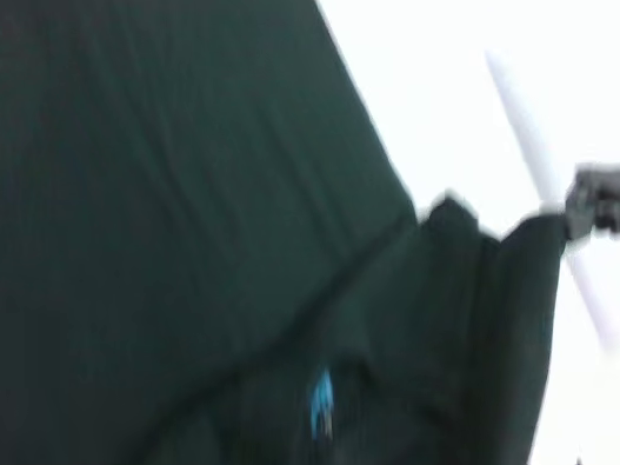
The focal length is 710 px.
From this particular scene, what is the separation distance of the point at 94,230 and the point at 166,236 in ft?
0.132

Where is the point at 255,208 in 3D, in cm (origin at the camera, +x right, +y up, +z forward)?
(-2.9, 1.3, 38.5)

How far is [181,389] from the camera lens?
29.7cm

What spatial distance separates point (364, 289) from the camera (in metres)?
0.439

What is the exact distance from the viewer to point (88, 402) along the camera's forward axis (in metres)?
0.257

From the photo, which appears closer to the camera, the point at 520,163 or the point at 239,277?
the point at 239,277

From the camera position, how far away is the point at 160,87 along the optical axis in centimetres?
35.1

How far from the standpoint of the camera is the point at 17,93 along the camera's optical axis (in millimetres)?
276

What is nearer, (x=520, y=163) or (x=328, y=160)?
(x=328, y=160)

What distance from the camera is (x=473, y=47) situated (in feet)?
2.876

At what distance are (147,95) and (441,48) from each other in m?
0.492

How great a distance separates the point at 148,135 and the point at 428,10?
0.517 m

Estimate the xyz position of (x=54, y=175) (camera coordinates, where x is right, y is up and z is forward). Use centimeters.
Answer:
(-9.9, 2.2, 27.7)

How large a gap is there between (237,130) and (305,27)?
0.490 ft

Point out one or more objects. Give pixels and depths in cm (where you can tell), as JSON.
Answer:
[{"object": "shirt", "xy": [154, 232], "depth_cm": 31.4}, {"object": "label", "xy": [320, 406]}]

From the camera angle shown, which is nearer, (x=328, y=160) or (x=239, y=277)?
(x=239, y=277)

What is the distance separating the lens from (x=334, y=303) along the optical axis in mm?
410

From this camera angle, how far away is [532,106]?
0.918 meters
